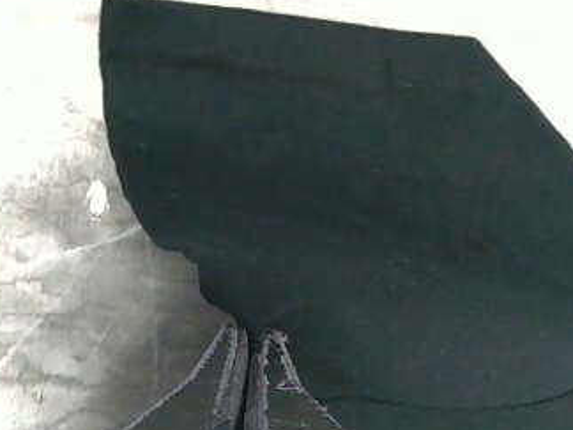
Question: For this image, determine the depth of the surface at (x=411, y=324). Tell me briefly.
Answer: Relative to the camera, the surface at (x=411, y=324) sits at a depth of 27.4 centimetres.

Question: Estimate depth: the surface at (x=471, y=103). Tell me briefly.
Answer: The camera is separated from the surface at (x=471, y=103) by 29.0 centimetres.

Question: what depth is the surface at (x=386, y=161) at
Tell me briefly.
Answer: In camera coordinates, the surface at (x=386, y=161) has a depth of 27.2 centimetres.

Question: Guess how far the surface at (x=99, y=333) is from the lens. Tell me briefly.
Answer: The distance from the camera to the surface at (x=99, y=333) is 25.0 centimetres.

